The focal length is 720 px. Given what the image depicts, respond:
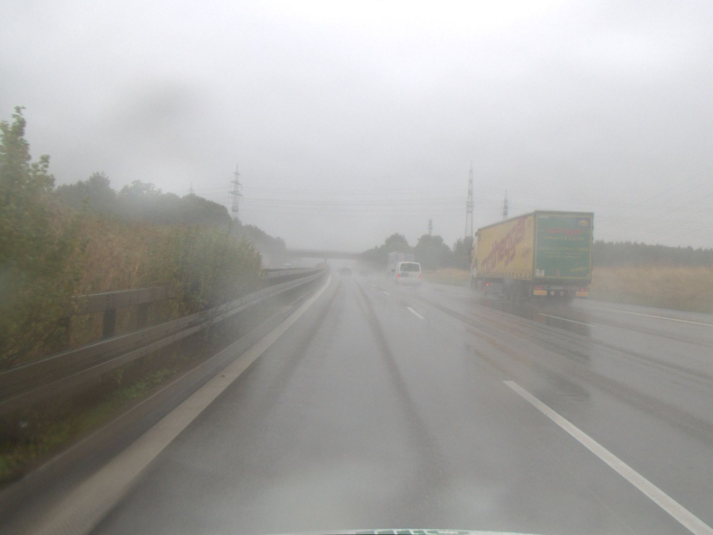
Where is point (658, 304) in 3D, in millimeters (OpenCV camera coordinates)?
(14202, 1675, 33518)

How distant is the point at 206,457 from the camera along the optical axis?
5.77 m

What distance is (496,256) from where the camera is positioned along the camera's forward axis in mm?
29856

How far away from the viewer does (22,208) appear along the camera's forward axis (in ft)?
16.6

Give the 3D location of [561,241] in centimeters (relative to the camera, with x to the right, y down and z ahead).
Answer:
(849, -103, 2962)

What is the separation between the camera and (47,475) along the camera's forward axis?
487cm

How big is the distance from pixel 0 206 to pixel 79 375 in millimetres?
1972

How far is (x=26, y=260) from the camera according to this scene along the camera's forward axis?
470 cm

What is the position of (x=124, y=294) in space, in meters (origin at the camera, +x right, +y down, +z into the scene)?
(-3.03, 0.33, 9.49)

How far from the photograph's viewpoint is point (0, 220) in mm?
4168

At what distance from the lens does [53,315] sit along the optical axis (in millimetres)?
4728

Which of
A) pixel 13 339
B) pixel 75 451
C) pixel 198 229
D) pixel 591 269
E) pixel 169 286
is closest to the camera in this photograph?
pixel 13 339

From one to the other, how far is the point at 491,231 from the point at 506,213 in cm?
93

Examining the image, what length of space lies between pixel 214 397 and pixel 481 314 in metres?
22.6

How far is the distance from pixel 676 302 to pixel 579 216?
6693 millimetres

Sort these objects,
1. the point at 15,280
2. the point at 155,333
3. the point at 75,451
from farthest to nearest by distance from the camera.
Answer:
the point at 155,333 → the point at 75,451 → the point at 15,280

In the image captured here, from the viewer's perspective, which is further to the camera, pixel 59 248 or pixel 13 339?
pixel 59 248

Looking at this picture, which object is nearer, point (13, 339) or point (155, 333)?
point (13, 339)

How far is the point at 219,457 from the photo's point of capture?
5.82 m

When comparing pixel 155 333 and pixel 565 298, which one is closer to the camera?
pixel 155 333

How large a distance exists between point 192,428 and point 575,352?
81.5 ft

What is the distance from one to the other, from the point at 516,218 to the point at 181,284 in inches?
842

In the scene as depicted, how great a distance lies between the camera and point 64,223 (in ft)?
15.7
